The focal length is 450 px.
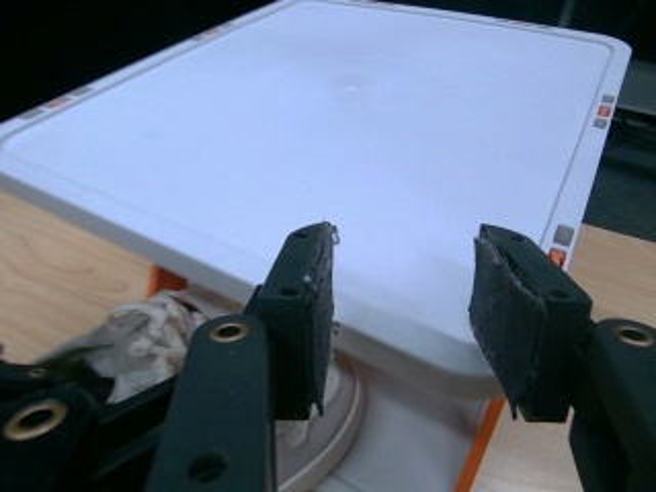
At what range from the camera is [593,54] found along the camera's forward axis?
240mm

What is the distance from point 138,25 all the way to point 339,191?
105.2 centimetres

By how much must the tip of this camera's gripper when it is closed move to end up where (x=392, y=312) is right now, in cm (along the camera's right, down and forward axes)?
(-0.1, 1.2, 1.0)

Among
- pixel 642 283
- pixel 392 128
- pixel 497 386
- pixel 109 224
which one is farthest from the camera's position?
pixel 642 283

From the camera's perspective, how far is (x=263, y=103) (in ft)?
0.729

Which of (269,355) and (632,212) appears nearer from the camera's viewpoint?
(269,355)

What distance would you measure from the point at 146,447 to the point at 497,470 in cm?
24.1

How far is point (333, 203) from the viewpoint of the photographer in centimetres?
16.1

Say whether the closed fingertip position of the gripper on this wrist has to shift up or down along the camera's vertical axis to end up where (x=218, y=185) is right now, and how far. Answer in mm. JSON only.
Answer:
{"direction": "up", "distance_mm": 29}

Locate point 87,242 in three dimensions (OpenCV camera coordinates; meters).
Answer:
(-0.210, -0.003, 0.410)

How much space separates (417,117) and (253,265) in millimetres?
112

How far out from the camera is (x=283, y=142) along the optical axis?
0.194 m

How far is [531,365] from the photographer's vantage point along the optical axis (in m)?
0.071

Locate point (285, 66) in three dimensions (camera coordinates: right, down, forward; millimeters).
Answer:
(-23, -101, 254)

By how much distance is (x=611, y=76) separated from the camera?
21.4 centimetres

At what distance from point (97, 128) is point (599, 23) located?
159.4 centimetres

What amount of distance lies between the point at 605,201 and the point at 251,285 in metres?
1.543

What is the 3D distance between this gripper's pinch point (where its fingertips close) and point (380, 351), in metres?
0.022

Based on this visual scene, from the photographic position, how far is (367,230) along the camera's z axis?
14.8 centimetres

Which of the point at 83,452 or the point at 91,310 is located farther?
the point at 91,310

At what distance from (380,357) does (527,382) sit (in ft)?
0.158

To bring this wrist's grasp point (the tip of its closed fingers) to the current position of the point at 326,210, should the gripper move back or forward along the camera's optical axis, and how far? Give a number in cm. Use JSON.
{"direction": "forward", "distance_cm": 4.7}

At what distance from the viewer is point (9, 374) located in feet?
0.608

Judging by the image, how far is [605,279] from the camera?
0.334 meters

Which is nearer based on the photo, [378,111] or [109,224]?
[109,224]

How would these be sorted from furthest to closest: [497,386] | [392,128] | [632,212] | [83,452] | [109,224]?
[632,212]
[392,128]
[109,224]
[497,386]
[83,452]

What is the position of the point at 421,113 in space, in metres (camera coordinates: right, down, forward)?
(0.044, -0.061, 0.204)
